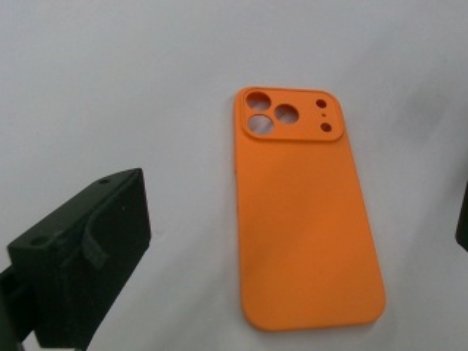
**Question:** How broad is the orange plastic phone case?
A) 0.566 metres
B) 0.145 metres
C) 0.287 metres
D) 0.073 metres
**Answer:** D)

